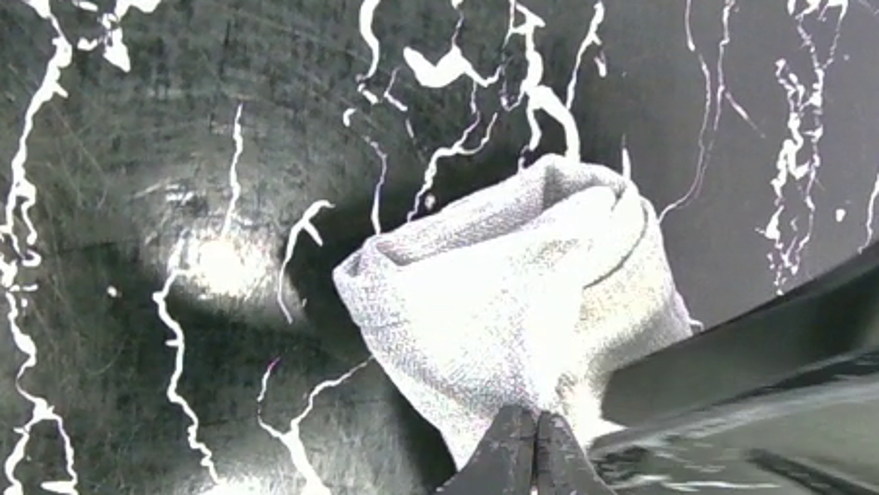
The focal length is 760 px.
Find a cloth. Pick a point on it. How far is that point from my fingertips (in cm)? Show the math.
Where the fingertips would meet: at (540, 429), depth ~ 14.9 cm
Cloth: at (511, 296), depth ~ 14.5 cm
Ahead = object depth - fingertip depth = 14.5 - 14.9 = -0.4 cm
Right of the fingertips ~ -0.5 cm
Down from the fingertips ~ -2.6 cm
Distance = sqrt(ahead**2 + right**2 + down**2) = sqrt((-0.4)**2 + (-0.5)**2 + (-2.6)**2) = 2.7 cm
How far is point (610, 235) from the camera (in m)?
0.158
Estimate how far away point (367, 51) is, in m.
0.166
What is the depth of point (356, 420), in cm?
18.0
